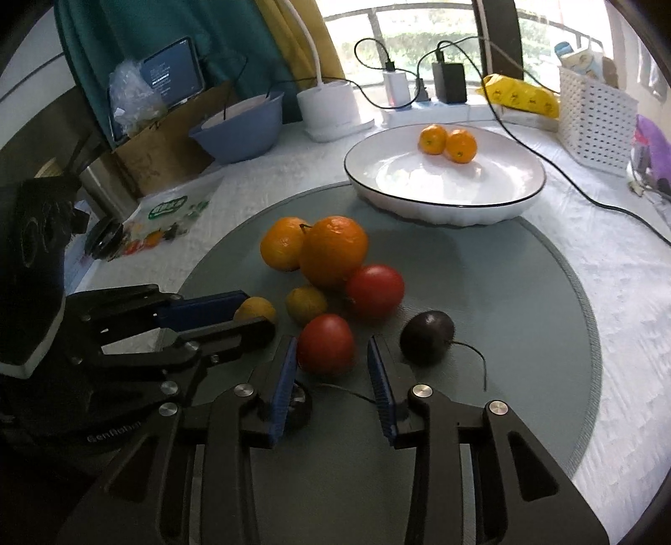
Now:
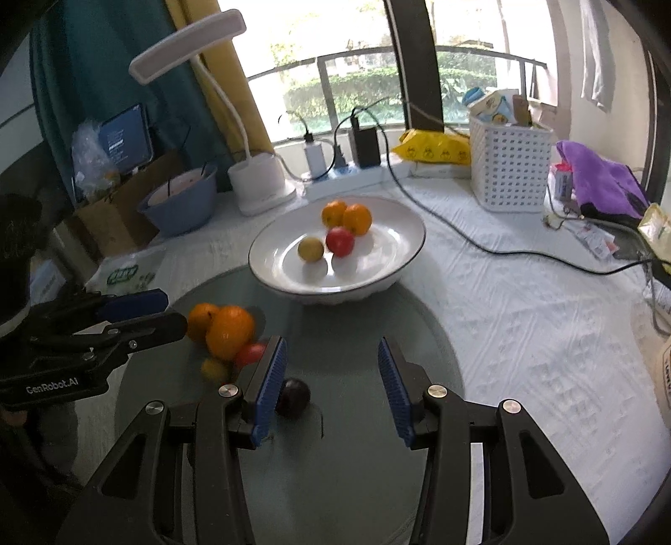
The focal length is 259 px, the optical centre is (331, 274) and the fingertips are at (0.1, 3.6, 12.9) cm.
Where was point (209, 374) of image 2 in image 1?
[303, 305]
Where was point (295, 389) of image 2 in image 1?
[441, 324]
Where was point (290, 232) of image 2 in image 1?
[384, 152]
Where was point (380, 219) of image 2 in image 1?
[484, 149]
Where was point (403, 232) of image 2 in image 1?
[515, 163]
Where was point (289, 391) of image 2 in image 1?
[436, 327]
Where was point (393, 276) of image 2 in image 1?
[523, 203]
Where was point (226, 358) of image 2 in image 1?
[327, 283]
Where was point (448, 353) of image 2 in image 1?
[581, 294]
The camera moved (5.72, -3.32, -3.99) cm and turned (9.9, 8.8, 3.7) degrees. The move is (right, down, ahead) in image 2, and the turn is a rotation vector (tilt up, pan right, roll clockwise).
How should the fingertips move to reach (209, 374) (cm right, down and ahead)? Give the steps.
In image 1: (303, 305)
Lens distortion: too large to triangulate
Depth by eye ≈ 16.9 cm
Right of the camera ≈ -9.2 cm
Down from the camera ≈ 7.5 cm
Offset = (right, down, depth) - fingertips = (-9.2, 7.5, 16.9) - (0.1, 3.6, 12.9) = (-9.3, 3.9, 4.0) cm
Between the fingers? no
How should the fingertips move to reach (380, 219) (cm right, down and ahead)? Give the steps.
In image 1: (484, 149)
Lens distortion: too large to triangulate
Depth by eye ≈ 29.1 cm
Right of the camera ≈ 5.6 cm
Down from the camera ≈ -6.4 cm
Offset = (right, down, depth) - fingertips = (5.6, -6.4, 29.1) - (0.1, 3.6, 12.9) = (5.5, -10.0, 16.2) cm
Between the fingers? no
